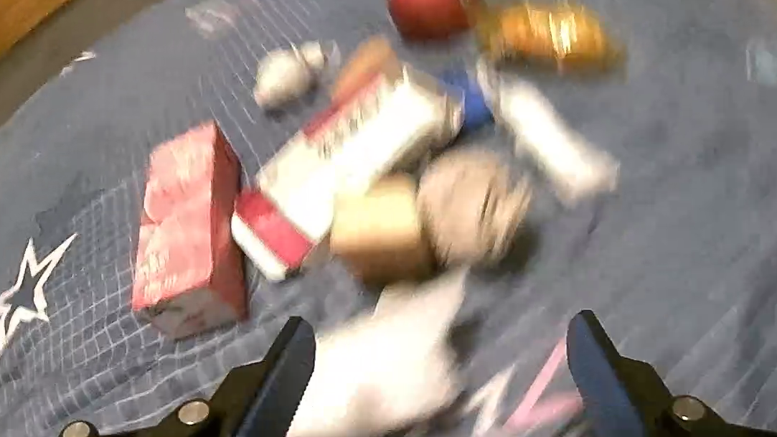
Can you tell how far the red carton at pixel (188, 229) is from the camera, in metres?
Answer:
0.213 metres.
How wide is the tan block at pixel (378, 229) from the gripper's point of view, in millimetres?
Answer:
42 millimetres.
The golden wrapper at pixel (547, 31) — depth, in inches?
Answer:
10.8 inches.
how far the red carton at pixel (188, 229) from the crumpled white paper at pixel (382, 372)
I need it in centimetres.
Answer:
13.7 centimetres.
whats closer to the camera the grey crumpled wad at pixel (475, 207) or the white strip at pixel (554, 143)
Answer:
The grey crumpled wad.
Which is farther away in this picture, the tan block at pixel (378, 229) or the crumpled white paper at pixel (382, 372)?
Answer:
The tan block.
